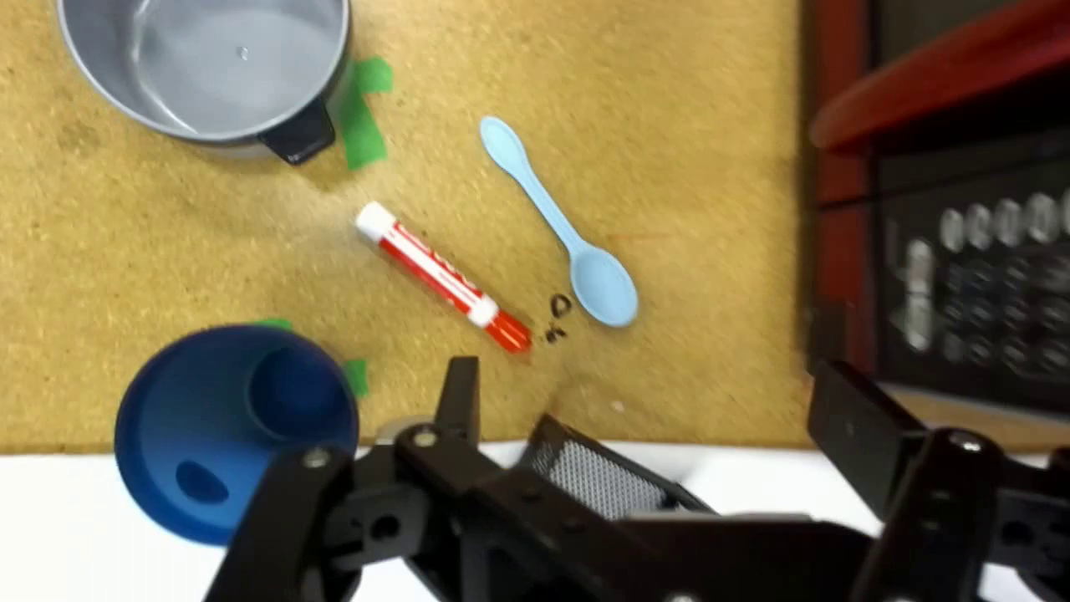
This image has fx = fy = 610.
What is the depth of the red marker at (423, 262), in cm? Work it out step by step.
True span ≈ 12.4 cm
Endpoints: (361, 209), (527, 349)
Apparent span = sqrt((527 - 361)^2 + (349 - 209)^2) = 217 px
Distance from the camera = focal length * true span / apparent span = 610 * 12.4 / 217 = 34.9 cm
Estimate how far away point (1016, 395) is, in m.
0.251
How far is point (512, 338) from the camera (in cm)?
36.2
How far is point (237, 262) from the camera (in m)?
0.338
